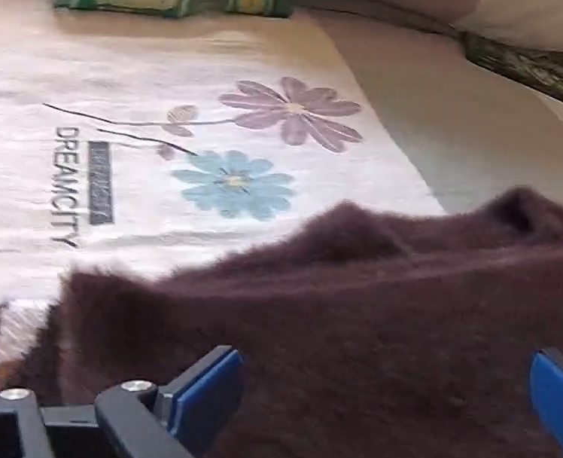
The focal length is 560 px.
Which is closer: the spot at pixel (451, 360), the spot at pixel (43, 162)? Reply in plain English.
I'd say the spot at pixel (451, 360).
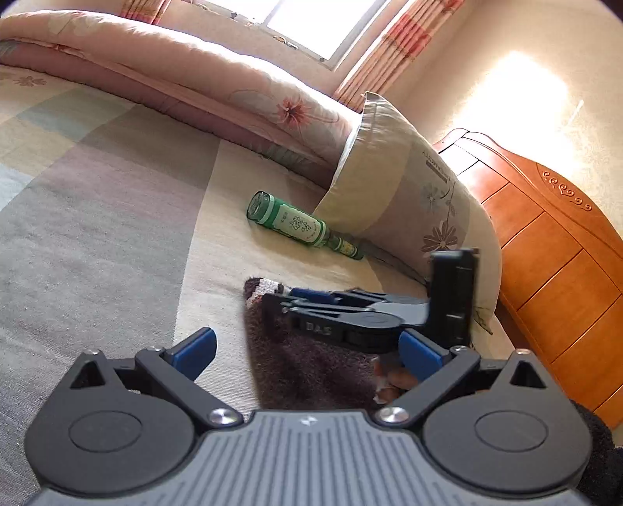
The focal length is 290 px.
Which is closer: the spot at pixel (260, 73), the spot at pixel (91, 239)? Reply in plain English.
I'd say the spot at pixel (91, 239).
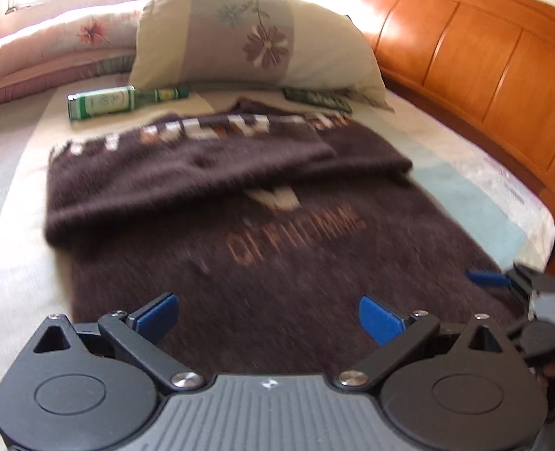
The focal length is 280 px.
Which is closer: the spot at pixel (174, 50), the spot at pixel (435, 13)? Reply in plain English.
I'd say the spot at pixel (174, 50).
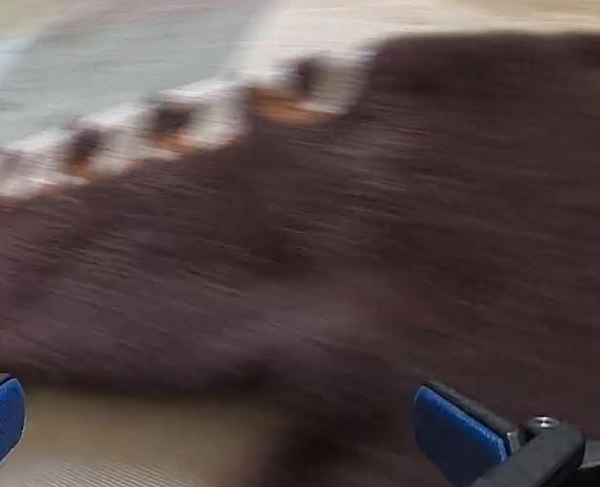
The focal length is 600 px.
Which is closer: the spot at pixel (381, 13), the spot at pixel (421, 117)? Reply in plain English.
I'd say the spot at pixel (421, 117).
